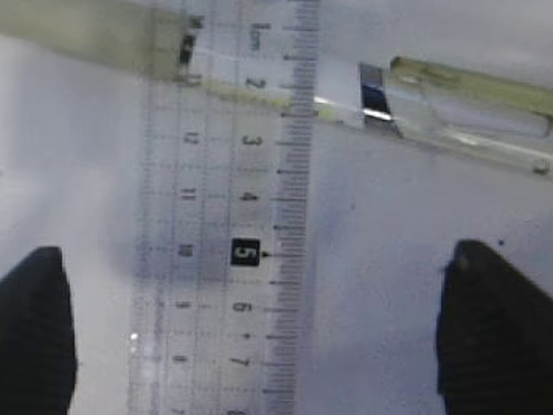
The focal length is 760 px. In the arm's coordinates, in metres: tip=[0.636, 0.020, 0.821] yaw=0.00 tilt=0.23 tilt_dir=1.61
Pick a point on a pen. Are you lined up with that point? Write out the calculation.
Pen: at (72, 27)
Going straight down, the gripper lands at: (251, 213)
Error right in the image ≈ -0.032 m
Error up in the image ≈ 0.036 m
Image right, in the arm's axes = (cos(yaw), sin(yaw)) = (cos(0.00), sin(0.00)) = (1.000, 0.000)
Image up, in the arm's axes = (-sin(yaw), cos(yaw)) = (0.000, 1.000)
Move = error right · image right + error up · image up = -0.032 · (1.000, 0.000) + 0.036 · (0.000, 1.000) = (-0.032, 0.036) m
Goal = tip + move = (0.636, 0.020) + (-0.032, 0.036) = (0.604, 0.056) m
Length of the move = √((-0.032)² + 0.036²) = 0.048 m
Lined up (within 0.02 m)? 0.048 ≥ 0.02, so no
